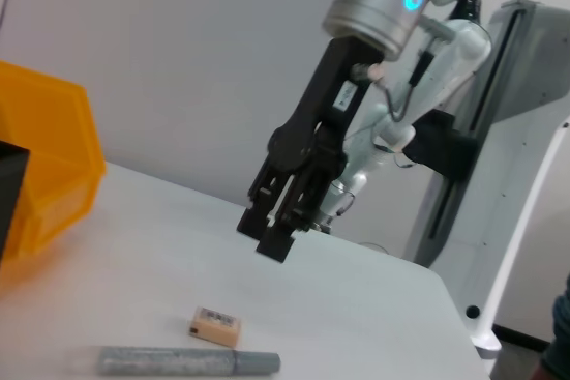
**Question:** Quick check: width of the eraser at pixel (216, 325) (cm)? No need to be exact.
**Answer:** 2 cm

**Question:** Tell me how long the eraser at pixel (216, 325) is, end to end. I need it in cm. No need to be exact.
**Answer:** 3 cm

